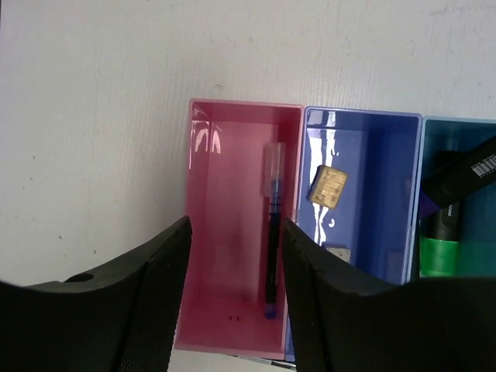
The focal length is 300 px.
Input: Please say if the pink bin located at (222, 321) is on the left or right of the tool.
Output: left
